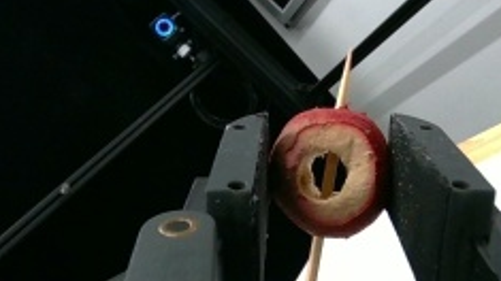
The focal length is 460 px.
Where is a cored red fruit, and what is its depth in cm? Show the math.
Position in the image: (327, 130)
Endpoints: (329, 109), (329, 235)
Size in pixels = 235 - 109 = 126 px
True size ≈ 2.9 cm
Depth = focal length · true size / size in pixels = 460 · 2.9 / 126 = 10.6 cm
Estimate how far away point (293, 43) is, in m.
1.912
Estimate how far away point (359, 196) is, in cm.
10.4
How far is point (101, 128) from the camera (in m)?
1.325
